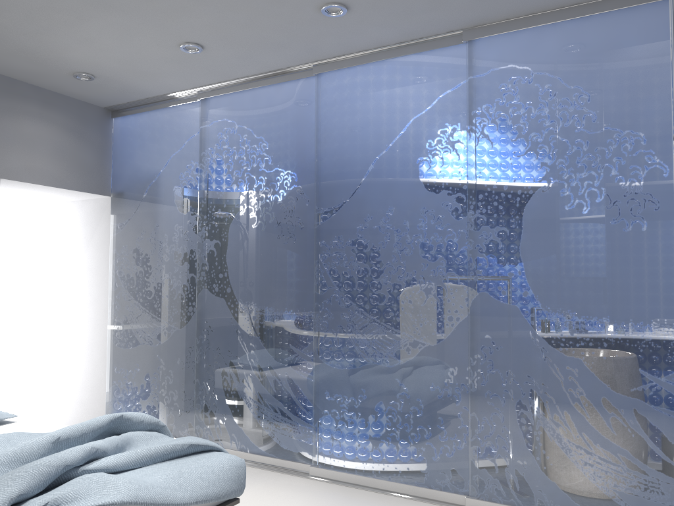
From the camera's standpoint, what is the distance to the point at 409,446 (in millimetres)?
3482

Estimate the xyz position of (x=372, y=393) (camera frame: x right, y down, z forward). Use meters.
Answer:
(0.22, 0.87, 3.62)

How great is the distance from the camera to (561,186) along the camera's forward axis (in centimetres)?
310

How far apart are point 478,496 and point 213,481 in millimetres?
1530

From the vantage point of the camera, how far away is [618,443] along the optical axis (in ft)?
9.53

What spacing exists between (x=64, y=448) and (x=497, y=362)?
7.29 ft

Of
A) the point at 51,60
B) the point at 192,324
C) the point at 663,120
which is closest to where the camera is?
the point at 663,120

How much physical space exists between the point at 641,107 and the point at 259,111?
2.46m

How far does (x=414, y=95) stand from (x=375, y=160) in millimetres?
458

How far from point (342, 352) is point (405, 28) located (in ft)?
6.60

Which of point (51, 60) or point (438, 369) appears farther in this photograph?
point (51, 60)

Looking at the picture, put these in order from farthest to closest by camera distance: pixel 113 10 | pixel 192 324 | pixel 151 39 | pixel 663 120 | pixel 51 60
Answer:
1. pixel 192 324
2. pixel 51 60
3. pixel 151 39
4. pixel 113 10
5. pixel 663 120

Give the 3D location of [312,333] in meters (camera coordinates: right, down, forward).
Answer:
(-0.16, 0.54, 3.89)

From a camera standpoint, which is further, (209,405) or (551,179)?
(209,405)

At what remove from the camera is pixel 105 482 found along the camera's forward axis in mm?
2214

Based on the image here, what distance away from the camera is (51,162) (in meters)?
4.53

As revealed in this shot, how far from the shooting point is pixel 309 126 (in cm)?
398

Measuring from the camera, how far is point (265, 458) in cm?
402

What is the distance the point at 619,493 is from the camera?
2893 millimetres

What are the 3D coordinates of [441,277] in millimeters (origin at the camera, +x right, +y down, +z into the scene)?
(614, 145, 3435)

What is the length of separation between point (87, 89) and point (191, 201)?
3.87 feet

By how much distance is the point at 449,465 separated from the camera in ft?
11.0

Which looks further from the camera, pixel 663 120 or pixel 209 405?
pixel 209 405
